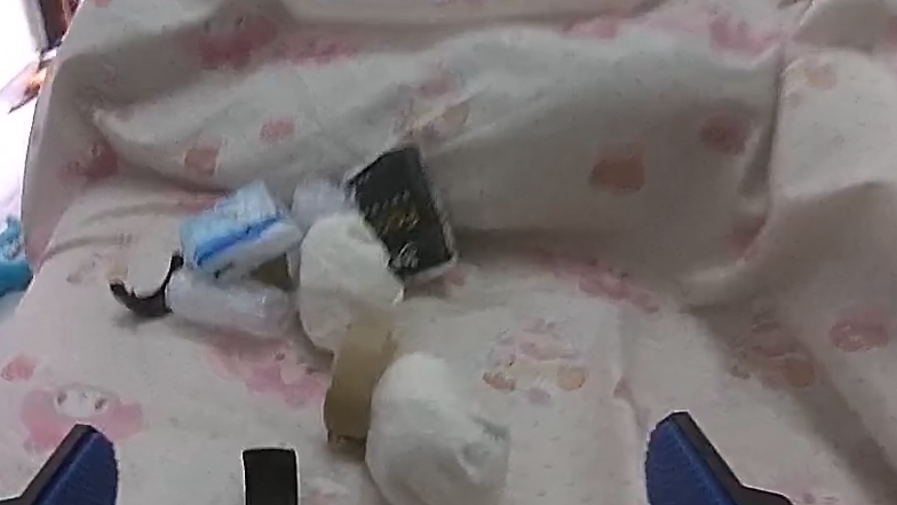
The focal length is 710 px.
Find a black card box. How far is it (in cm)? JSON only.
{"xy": [405, 211], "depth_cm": 39.0}
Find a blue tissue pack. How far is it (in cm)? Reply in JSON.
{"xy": [239, 239], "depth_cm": 34.3}
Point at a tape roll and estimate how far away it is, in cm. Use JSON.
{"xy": [359, 371], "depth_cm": 26.9}
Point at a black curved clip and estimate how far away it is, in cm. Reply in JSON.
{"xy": [268, 503], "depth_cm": 25.2}
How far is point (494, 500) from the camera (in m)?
0.240
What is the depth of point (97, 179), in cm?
57.2
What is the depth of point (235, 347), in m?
0.351
